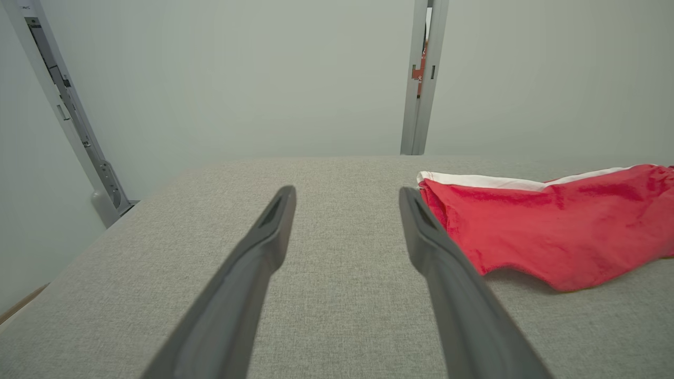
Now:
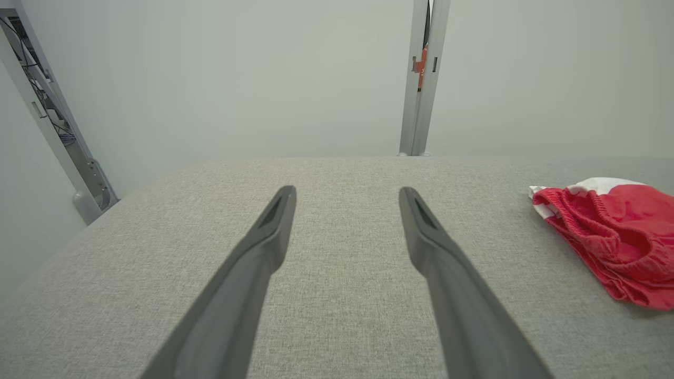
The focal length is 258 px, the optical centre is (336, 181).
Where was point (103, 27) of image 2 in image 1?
[122, 35]
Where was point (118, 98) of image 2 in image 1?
[133, 102]
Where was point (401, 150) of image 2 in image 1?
[402, 152]
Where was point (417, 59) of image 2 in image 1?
[416, 67]
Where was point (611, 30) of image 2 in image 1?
[594, 40]
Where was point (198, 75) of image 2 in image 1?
[212, 81]
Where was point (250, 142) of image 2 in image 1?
[259, 145]
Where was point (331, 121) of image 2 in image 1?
[336, 124]
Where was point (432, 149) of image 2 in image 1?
[431, 150]
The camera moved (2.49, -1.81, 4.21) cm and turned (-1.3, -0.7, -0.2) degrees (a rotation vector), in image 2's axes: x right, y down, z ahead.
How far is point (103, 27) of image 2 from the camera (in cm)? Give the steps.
Match in image 1: (122, 35)
Lens distortion: too large to triangulate
Depth ≈ 61.3 cm
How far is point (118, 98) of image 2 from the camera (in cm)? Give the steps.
Match in image 1: (133, 102)
Lens distortion: too large to triangulate
Depth ≈ 70.8 cm
